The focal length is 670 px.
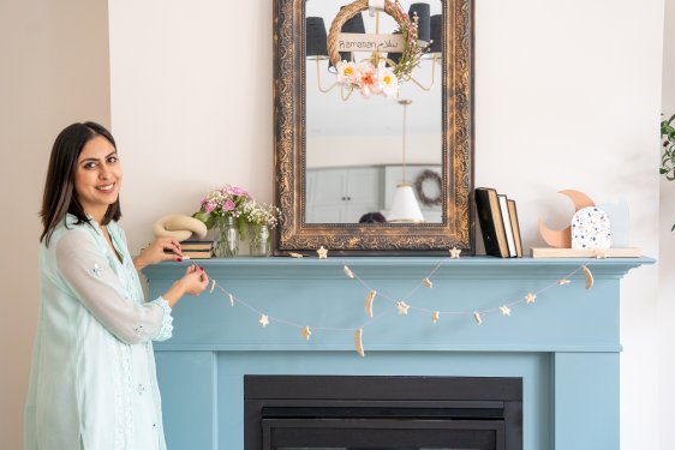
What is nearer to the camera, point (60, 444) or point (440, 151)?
point (60, 444)

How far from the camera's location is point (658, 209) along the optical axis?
2.45m

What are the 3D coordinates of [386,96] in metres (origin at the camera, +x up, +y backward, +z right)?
(0.43, -2.26, 0.16)

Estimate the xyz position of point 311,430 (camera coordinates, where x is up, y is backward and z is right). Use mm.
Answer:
(-703, -2290, -88)

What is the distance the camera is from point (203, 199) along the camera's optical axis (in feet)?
7.52

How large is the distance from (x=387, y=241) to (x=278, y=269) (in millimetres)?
378

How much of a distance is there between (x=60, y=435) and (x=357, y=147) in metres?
1.25

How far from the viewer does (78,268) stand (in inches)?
68.8

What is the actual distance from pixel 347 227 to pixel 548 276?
2.23ft

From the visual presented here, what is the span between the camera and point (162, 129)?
2341mm

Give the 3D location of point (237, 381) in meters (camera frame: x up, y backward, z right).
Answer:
(-0.54, -2.31, -0.35)

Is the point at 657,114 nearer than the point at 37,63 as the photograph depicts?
Yes

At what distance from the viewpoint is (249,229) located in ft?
7.48

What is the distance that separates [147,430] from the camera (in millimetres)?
1901

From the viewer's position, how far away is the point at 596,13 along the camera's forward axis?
2.25 meters

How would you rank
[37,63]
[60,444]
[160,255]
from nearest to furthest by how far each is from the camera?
[60,444] < [160,255] < [37,63]

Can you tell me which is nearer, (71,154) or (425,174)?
(71,154)

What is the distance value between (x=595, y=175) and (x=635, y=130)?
0.67 ft

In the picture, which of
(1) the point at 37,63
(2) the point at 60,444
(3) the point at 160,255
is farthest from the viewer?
(1) the point at 37,63

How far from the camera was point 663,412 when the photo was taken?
2648 millimetres

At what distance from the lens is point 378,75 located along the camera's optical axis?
2213 millimetres

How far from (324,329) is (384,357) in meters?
0.23

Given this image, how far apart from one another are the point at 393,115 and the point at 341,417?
41.0 inches
